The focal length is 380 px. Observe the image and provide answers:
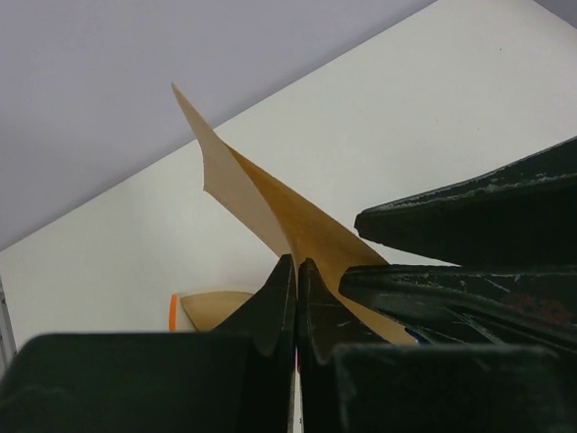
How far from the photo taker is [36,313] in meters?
0.626

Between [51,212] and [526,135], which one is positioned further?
[51,212]

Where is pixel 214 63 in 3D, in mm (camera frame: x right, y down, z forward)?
(-121, -250, 628)

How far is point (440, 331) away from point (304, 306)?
0.140ft

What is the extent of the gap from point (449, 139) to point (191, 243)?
45.9 centimetres

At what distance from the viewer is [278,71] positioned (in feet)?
2.326

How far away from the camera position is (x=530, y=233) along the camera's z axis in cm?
10.3

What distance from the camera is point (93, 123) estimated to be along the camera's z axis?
1.963ft

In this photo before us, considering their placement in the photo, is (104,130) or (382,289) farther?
(104,130)

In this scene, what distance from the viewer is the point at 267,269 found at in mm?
590

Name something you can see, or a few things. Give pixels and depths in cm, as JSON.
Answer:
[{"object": "coffee filter", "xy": [270, 203], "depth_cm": 13.7}]

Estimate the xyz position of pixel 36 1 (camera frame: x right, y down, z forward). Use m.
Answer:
(-0.291, -0.248, 0.444)

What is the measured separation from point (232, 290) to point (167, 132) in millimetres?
345

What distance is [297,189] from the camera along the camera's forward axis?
639mm

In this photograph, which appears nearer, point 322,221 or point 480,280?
point 480,280

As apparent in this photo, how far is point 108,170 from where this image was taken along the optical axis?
682mm

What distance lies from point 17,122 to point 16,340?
13.53 inches

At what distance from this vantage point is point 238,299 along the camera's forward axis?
0.489 metres
